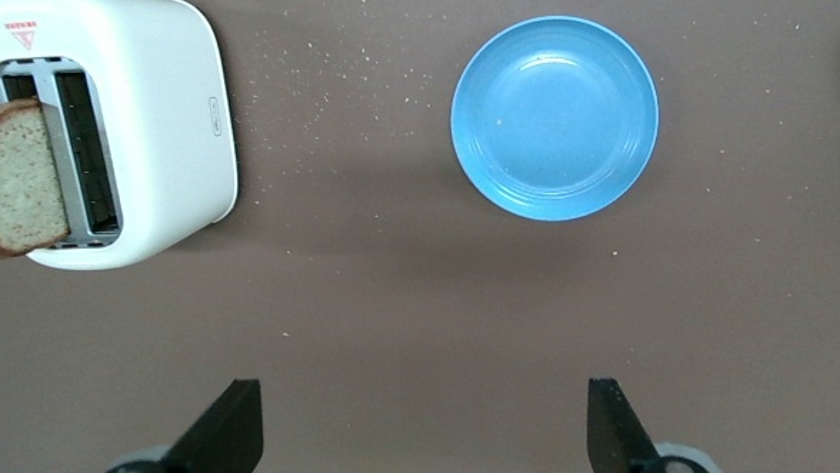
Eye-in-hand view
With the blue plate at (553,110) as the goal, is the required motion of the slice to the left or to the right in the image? right
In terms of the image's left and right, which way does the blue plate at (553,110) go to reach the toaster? left
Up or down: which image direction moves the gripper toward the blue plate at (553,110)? up
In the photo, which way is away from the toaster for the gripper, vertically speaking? down
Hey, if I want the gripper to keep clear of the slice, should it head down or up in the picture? down
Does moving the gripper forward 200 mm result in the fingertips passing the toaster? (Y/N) N
